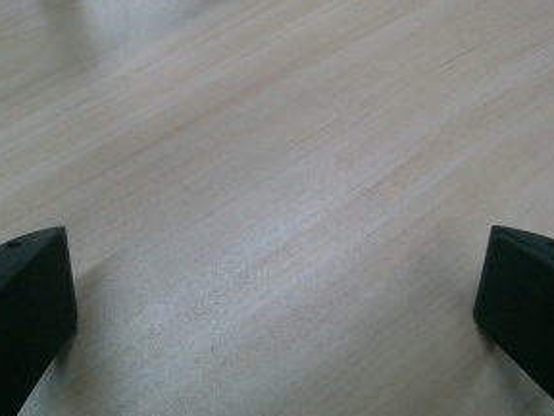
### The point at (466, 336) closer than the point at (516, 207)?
Yep

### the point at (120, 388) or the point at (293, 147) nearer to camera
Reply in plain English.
the point at (120, 388)

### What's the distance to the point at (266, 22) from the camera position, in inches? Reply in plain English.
It's 6.7 in away.

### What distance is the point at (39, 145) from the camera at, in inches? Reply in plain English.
About 5.2 in from the camera.

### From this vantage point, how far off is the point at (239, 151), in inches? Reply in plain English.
5.5 in.

